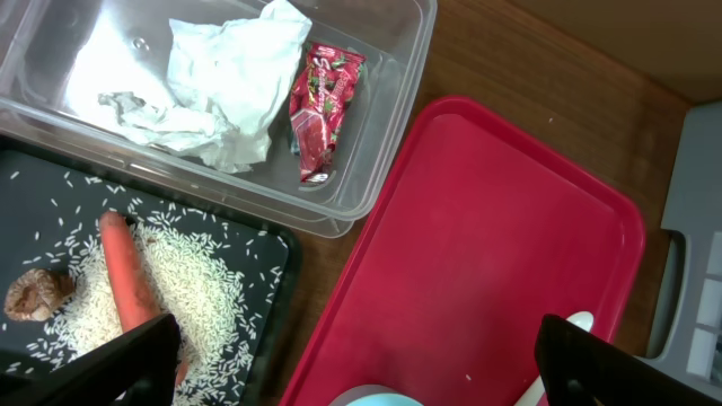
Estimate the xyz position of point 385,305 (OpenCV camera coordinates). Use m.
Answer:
(0.023, 0.096, 0.348)

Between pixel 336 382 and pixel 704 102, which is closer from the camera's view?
pixel 336 382

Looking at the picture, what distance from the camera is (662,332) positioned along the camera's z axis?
1.330 feet

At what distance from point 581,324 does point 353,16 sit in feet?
1.285

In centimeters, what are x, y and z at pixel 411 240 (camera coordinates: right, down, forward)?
(4.9, 3.6, 35.8)

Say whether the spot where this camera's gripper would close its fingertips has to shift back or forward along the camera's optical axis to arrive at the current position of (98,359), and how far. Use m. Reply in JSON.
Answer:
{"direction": "back", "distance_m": 0.027}

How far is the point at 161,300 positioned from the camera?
0.999ft

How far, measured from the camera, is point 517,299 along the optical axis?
1.247 ft

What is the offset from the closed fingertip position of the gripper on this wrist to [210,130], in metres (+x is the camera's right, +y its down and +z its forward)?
(-0.110, -0.088, 0.174)

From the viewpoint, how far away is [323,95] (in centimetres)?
32.4

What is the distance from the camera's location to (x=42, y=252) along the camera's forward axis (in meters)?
0.288

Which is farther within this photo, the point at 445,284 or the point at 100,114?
the point at 445,284

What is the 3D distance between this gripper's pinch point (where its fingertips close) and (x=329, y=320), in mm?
252

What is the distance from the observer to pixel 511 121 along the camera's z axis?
1.293ft

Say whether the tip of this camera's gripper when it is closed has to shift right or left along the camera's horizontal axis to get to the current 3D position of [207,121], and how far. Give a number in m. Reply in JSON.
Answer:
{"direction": "left", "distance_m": 0.112}

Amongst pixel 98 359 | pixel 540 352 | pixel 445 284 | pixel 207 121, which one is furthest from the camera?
pixel 445 284

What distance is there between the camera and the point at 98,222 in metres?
0.299

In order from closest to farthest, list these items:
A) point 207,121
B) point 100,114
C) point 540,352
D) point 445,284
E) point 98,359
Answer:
point 98,359 → point 540,352 → point 207,121 → point 100,114 → point 445,284

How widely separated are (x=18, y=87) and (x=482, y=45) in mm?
424

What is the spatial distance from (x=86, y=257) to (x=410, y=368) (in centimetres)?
29.9

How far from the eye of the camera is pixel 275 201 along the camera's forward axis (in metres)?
0.331

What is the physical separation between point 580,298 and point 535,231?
0.092 metres

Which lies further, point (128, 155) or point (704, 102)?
point (704, 102)

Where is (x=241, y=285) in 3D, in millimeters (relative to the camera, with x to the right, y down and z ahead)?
(-105, 72, 321)

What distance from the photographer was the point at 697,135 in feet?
1.402

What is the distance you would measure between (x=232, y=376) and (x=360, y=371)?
0.371ft

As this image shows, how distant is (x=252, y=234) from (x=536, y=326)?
1.001 ft
